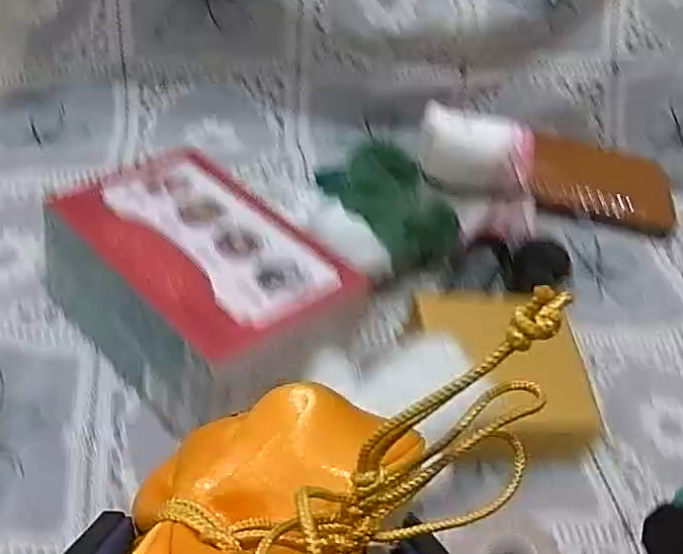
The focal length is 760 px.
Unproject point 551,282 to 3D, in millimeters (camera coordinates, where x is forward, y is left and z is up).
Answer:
(423, -121, -2)

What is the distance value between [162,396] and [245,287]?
0.061 m

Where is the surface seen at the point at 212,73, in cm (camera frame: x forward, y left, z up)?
(50.8, 8.7, 14.3)

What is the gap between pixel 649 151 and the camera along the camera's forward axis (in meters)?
0.548

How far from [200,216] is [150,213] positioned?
0.079 ft

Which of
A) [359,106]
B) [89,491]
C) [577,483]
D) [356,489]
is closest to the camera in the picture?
[356,489]

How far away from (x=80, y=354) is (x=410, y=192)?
0.189m

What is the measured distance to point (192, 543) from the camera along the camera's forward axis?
0.112m

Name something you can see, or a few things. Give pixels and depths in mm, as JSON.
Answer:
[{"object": "orange satin drawstring pouch", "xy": [245, 502], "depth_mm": 121}]

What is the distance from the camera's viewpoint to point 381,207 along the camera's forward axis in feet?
1.281

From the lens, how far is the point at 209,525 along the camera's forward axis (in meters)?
0.116

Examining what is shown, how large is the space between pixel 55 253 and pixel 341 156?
0.228m

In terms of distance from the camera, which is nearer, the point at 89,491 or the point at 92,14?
the point at 89,491

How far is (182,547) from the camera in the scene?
11.1 cm

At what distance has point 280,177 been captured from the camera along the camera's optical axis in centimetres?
48.8

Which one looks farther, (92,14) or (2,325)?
(92,14)

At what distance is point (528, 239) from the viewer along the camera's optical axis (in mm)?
436

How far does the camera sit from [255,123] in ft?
1.729
